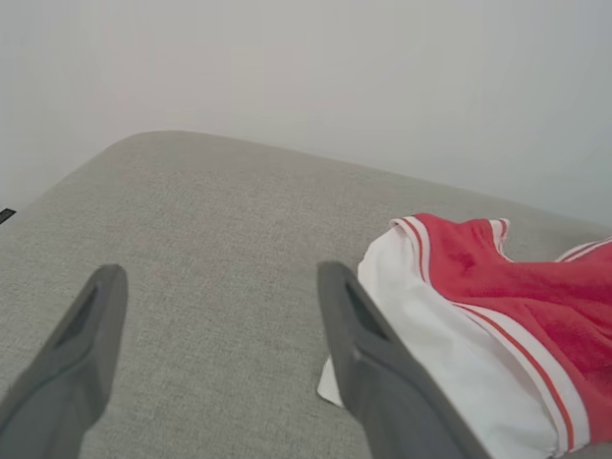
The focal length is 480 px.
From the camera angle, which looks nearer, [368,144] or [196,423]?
[196,423]

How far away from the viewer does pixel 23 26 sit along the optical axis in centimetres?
66.2

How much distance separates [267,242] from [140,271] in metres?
0.094

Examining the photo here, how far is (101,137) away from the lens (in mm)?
757

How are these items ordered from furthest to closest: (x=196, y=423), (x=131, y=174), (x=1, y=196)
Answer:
1. (x=1, y=196)
2. (x=131, y=174)
3. (x=196, y=423)

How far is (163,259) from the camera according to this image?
0.322 m

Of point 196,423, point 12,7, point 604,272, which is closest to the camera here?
point 196,423

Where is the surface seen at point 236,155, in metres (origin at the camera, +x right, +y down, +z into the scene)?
(-0.069, -0.073, 0.471)

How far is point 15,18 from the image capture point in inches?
25.81

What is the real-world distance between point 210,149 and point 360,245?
195 millimetres

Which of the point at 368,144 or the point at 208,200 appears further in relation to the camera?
the point at 368,144

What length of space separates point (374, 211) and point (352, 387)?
330 millimetres

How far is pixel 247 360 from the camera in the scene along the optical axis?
0.266 metres

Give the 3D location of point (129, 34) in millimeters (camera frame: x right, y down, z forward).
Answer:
(-253, -281, 650)

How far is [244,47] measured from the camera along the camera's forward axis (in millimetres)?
643

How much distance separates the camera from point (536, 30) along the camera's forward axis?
595 mm

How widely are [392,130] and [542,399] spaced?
492 millimetres

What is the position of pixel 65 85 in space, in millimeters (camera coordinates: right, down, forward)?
(-384, -231, 712)

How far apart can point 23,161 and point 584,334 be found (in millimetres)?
872

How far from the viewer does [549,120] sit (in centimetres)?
65.0

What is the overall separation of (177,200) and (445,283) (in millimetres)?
220

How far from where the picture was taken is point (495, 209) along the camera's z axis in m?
0.440

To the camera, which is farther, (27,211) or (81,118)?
(81,118)
